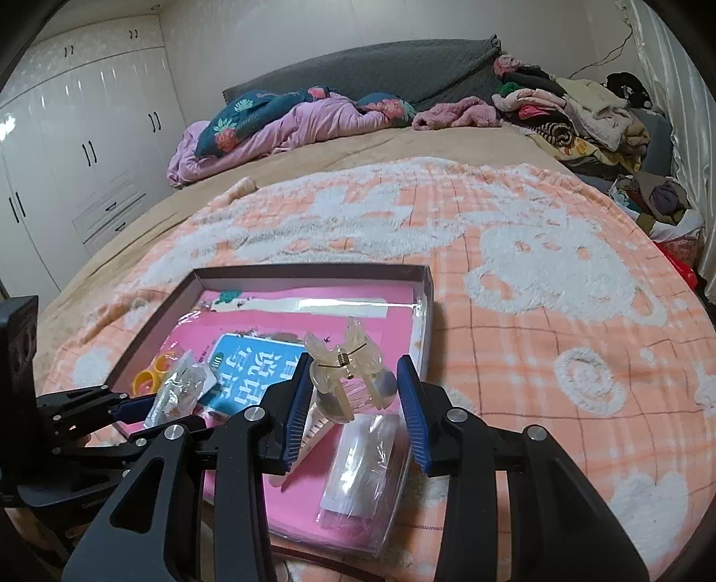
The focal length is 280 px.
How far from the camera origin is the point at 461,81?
4.220 feet

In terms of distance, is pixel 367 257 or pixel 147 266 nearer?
pixel 367 257

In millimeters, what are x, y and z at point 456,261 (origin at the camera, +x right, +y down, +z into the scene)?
(115, -37, 297)

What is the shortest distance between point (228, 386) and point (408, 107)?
1466mm

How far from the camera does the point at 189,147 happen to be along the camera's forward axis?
1290 millimetres

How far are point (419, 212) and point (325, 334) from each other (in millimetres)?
266

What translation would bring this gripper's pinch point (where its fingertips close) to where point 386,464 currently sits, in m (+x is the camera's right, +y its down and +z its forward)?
(0.016, 0.060, 0.005)

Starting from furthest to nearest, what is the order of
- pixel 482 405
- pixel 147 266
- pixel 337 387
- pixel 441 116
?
pixel 441 116 > pixel 147 266 > pixel 482 405 > pixel 337 387

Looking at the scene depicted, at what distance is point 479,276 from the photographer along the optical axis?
0.881ft

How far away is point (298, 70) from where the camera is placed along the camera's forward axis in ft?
4.963

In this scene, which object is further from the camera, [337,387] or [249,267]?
[249,267]

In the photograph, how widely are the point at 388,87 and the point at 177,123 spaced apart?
214.3 centimetres

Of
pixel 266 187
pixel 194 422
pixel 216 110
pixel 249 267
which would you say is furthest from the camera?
pixel 216 110

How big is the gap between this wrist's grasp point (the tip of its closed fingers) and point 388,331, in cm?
11.3

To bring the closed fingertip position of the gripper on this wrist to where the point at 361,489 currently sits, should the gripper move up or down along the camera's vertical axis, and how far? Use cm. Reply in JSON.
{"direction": "down", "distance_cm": 7.3}

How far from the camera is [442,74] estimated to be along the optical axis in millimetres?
1301

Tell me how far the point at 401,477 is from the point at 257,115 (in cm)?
160.8

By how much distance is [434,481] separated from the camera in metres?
0.135

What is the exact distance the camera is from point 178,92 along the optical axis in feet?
5.920

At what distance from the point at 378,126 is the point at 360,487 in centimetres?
143.5

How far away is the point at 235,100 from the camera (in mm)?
1201

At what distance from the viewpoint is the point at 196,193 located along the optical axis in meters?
1.046

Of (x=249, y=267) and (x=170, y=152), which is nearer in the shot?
(x=249, y=267)

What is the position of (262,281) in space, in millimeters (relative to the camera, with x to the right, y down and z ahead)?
(-109, -15, 308)

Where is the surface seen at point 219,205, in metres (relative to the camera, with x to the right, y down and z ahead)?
(-0.374, -0.244, 0.659)

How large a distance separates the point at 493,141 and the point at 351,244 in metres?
0.802

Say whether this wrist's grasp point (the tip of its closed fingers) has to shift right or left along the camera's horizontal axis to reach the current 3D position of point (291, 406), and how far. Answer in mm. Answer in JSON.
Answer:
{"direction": "left", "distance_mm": 22}
